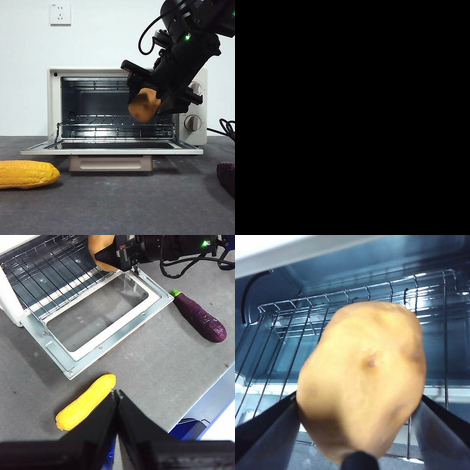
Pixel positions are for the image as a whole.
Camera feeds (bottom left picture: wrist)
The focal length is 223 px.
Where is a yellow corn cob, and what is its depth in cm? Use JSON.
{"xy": [85, 401], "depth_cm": 39.1}
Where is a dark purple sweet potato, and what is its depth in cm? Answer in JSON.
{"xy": [200, 317], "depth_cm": 49.0}
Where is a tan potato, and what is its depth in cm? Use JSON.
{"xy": [99, 248], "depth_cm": 42.1}
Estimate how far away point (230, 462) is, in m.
0.051
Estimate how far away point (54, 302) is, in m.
0.471
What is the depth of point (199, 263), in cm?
60.4
